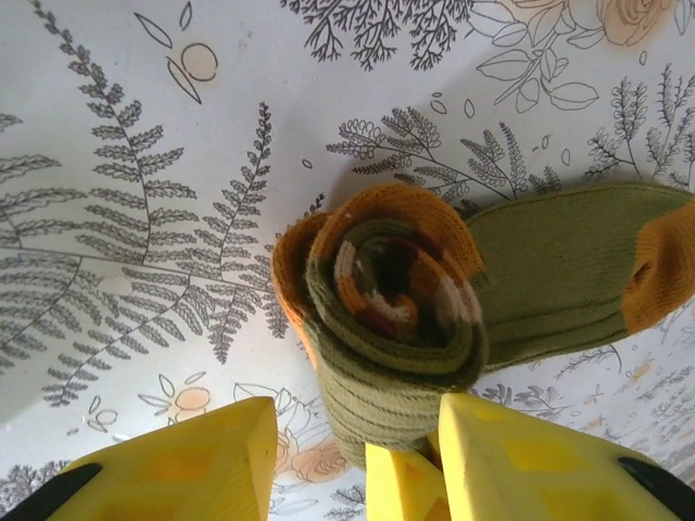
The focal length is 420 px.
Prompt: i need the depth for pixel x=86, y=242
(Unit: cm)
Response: About 9.8 centimetres

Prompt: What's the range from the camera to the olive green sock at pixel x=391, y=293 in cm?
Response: About 10.9 centimetres

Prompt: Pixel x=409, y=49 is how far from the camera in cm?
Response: About 10.4 centimetres

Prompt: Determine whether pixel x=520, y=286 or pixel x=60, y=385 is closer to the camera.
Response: Pixel x=60, y=385

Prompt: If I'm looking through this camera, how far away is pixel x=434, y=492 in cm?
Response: About 12.4 centimetres

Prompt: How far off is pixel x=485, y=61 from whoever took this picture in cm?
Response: About 11.4 centimetres

